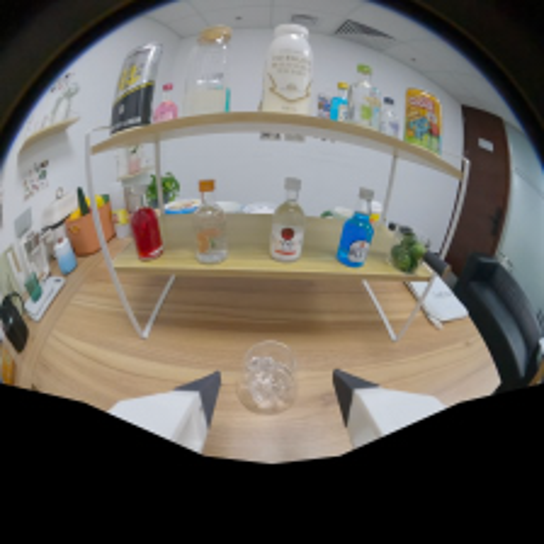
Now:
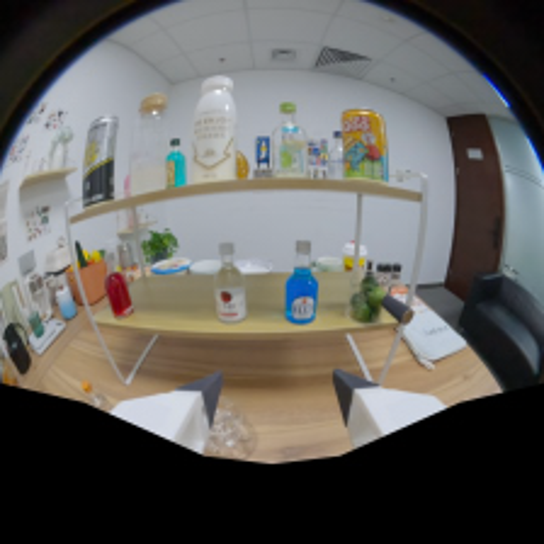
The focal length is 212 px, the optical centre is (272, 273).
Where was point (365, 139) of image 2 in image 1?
[429, 117]
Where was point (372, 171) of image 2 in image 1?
[431, 143]
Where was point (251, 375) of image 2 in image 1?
[280, 319]
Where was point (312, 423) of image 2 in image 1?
[344, 369]
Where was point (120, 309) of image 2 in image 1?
[148, 250]
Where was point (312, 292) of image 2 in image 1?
[368, 237]
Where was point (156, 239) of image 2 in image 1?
[158, 182]
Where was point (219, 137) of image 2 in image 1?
[302, 75]
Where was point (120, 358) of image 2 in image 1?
[134, 308]
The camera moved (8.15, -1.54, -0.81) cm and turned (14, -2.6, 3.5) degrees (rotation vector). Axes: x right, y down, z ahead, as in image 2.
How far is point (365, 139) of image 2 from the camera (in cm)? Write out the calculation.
Match in image 1: (429, 117)
Lens distortion: too large to triangulate
Estimated depth ≈ 17.6 cm
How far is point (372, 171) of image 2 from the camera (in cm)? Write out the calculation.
Match in image 1: (431, 143)
Lens distortion: too large to triangulate
Estimated depth ≈ 18.7 cm
